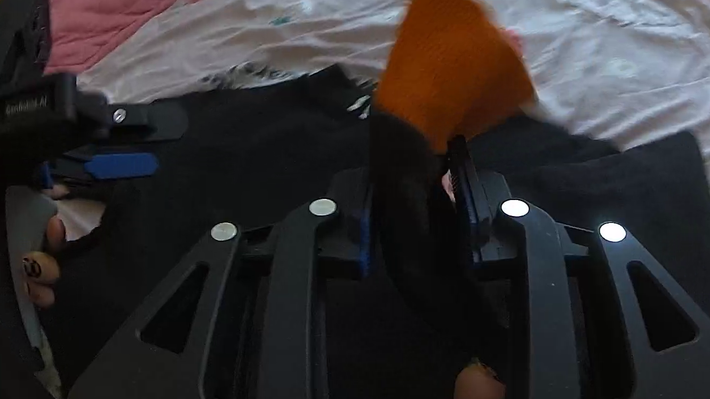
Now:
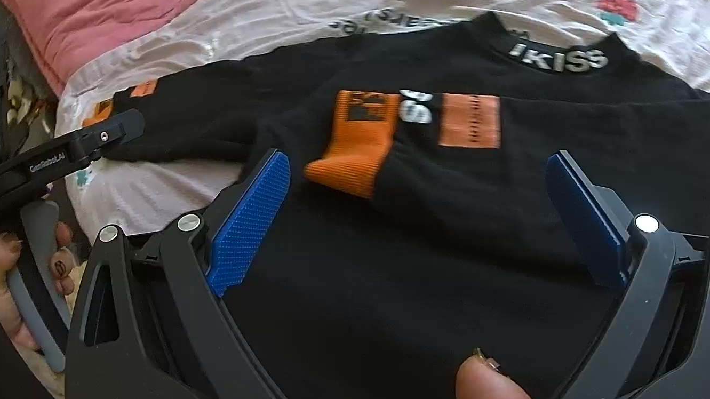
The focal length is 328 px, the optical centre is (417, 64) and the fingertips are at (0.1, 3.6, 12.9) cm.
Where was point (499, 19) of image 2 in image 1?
[345, 71]
